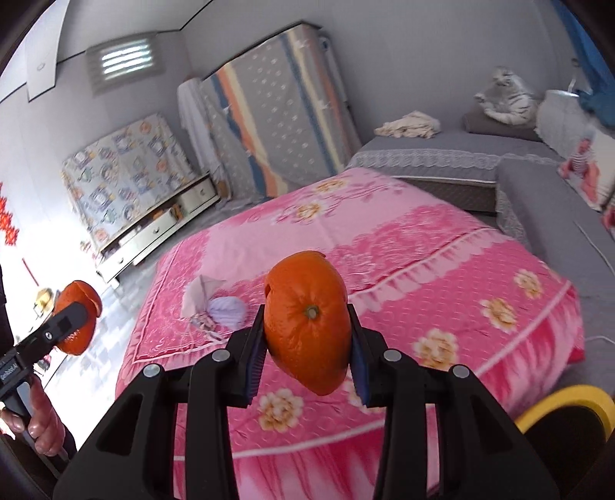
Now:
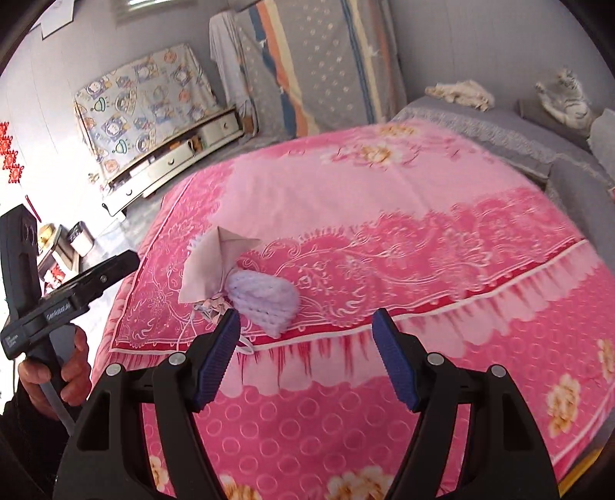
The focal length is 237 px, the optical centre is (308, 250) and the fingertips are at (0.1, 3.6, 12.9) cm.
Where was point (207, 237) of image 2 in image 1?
[195, 281]
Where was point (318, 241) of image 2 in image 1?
[262, 278]
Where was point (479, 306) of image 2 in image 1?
[359, 297]
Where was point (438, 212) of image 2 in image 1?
[342, 245]
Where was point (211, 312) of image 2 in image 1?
[199, 323]
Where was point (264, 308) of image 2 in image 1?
[228, 315]
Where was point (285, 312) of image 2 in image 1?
[239, 315]
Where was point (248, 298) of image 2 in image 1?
[219, 312]
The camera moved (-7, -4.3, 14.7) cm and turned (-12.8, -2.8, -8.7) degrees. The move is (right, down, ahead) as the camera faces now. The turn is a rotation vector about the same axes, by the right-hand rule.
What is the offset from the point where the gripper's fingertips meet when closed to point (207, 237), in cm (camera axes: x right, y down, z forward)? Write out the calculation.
Match in image 1: (195, 281)
Lens distortion: too large to triangulate
Depth ≈ 20.3 cm
Right of the camera ≈ -9.2 cm
Down from the camera ≈ -1.1 cm
Offset = (right, down, depth) - fingertips = (-9.2, -1.1, 20.3) - (0.1, 3.6, 12.9) = (-9.3, -4.7, 7.4) cm
Is that point where the fingertips would close? no
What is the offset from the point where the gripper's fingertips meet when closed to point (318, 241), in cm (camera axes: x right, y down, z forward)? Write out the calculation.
Match in image 1: (262, 278)
Lens distortion: small
Corrected for the turn = (262, 278) rotated by (12.8, 2.8, 8.7) degrees = (274, 219)
Shift in x = 274 - 318 = -44 px
Pixels from centre = 274 - 308 = -34 px
Depth = (focal length × move right - pixels from centre × move ahead) / shift = (237 × (-7) - (-34) × 14.7) / (-44) = (-1659 - (-499.8)) / (-44) = -1159.2 / (-44) = 26.3 cm
Right of the camera = (x - centre x) × depth / focal length = (318 - 308) × 26.3 / 237 = 1.1 cm
Down from the camera = (y - centre y) × depth / focal length = (241 - 250) × 26.3 / 237 = -1.0 cm
Offset = (right, down, depth) - fingertips = (1.1, -1.0, 26.3) - (0.1, 3.6, 12.9) = (1.0, -4.6, 13.4) cm
Is that point where the fingertips would close? no
